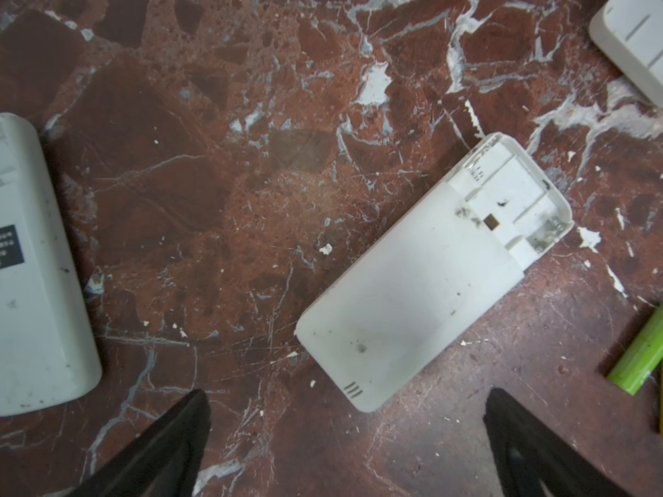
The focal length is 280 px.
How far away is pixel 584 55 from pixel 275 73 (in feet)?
0.487

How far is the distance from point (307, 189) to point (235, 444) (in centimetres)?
13.0

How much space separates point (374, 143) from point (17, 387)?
0.664ft

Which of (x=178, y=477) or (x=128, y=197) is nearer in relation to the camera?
(x=178, y=477)

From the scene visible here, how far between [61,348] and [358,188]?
6.25 inches

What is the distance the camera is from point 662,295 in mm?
125

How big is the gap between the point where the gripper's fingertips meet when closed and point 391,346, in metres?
0.037

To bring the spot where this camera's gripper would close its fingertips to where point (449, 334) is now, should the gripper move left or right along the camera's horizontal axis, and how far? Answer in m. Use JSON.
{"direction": "right", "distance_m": 0.047}

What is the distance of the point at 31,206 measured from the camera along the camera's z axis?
0.140m

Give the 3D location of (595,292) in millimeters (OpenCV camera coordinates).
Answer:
(129, 20, 128)

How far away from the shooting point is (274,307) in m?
0.145

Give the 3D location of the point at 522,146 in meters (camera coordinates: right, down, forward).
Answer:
(0.093, -0.046, 0.130)

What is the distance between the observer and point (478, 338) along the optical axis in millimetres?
135

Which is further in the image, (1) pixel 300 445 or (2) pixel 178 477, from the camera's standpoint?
(1) pixel 300 445

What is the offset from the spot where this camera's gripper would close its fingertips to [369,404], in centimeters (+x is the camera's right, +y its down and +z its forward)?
(1.2, 1.5, 3.0)

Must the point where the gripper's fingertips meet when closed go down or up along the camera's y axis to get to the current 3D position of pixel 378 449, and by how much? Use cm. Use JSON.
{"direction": "down", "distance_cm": 4.6}

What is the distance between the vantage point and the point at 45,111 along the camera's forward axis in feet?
0.505

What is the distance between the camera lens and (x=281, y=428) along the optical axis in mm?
147

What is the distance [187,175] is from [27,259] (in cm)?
7.9

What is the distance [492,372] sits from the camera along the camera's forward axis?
5.31 inches

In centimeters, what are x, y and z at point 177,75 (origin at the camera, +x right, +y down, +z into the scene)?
(-7.8, -8.2, 14.6)

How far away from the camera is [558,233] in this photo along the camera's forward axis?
120mm

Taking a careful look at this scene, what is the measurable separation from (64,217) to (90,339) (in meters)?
0.061

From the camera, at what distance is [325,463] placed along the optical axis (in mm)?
145

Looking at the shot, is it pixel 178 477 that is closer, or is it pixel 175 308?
pixel 178 477
